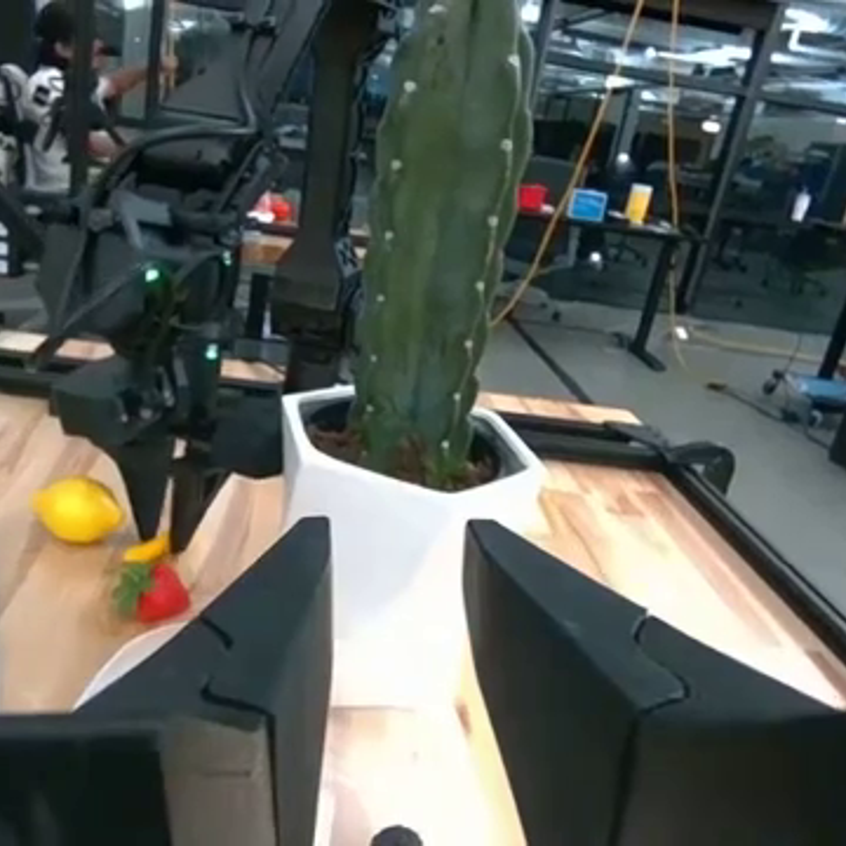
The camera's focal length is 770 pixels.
> To touch the lemon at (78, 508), would the camera have to travel farther than the green cactus is from it?
yes
> Is it true that the lemon is anywhere but the right half of the image?
yes
> Which direction should the green cactus be nudged, right or left, to bring it sideways toward the strawberry at (151, 595) in the picture?
left
> Does `assert z(the lemon) >= z(the green cactus)` pass, with z the distance along the camera's optical axis?
yes
> Which direction, left or right, in the image should the green cactus be carried to place it onto the strawberry at (151, 595)?
left
> If the camera pans left, will the lemon drift toward the middle of the frame?
yes
